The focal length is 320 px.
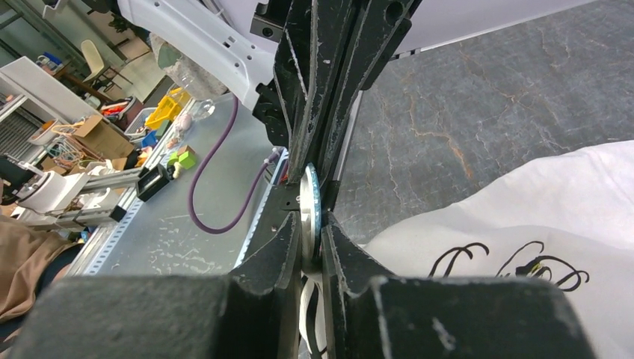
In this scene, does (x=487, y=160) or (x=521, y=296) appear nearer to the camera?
(x=521, y=296)

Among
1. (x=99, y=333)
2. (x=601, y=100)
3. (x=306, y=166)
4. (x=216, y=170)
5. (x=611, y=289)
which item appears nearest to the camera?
(x=99, y=333)

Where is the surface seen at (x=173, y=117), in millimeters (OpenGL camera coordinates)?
(-1216, 537, -2751)

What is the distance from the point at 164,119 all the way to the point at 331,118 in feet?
9.649

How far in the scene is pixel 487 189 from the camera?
0.336 meters

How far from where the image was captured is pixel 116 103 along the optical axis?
3.258 meters

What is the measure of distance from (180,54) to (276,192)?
19.19 inches

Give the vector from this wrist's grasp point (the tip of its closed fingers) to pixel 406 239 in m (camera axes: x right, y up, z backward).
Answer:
(0.094, -0.043, -0.178)

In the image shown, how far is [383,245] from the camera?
1.096 feet

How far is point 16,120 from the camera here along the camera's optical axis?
9.709 feet

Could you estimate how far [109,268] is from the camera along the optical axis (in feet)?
1.933

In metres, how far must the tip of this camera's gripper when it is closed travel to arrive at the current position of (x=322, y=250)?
0.034

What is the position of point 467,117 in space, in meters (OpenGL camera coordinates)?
(0.199, 0.083, -0.421)

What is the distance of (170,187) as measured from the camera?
0.674m

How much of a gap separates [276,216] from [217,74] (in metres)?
0.205

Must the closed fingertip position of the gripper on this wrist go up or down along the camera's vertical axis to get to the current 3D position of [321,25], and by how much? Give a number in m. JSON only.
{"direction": "up", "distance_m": 0.080}

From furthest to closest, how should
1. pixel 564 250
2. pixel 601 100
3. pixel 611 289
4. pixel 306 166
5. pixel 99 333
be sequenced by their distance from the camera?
1. pixel 601 100
2. pixel 564 250
3. pixel 611 289
4. pixel 306 166
5. pixel 99 333

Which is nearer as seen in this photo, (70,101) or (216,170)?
(216,170)

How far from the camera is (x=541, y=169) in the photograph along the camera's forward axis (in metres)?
0.311

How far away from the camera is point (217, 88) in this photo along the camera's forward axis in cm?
83.5

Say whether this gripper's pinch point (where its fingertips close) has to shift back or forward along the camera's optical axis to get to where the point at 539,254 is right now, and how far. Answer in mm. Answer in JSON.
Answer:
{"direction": "forward", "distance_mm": 125}

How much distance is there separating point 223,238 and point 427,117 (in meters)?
0.350

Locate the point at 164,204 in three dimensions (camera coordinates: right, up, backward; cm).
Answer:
(-30.1, -4.8, -64.1)

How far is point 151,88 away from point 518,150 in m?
4.608

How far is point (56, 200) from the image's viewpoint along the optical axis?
805 mm

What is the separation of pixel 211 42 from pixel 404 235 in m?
0.311
